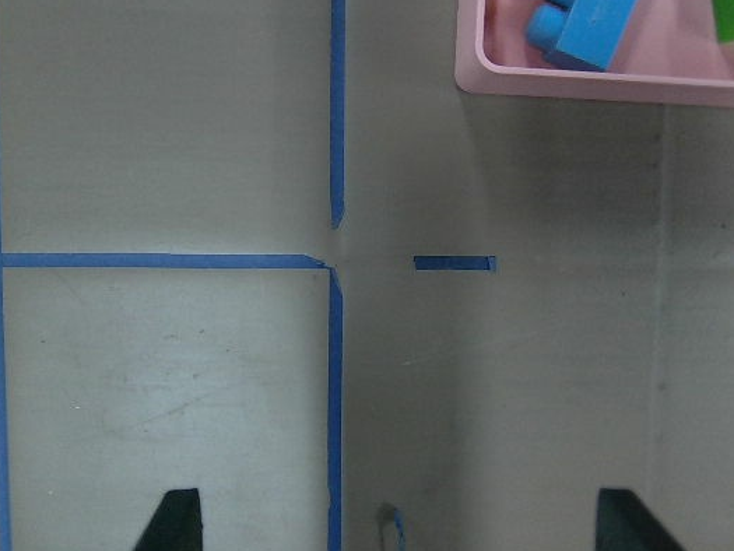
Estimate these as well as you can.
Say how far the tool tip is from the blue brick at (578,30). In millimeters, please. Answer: approx. 368 mm
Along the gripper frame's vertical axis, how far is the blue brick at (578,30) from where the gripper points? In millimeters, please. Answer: up: 182 mm
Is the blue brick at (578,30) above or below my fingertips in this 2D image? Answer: above
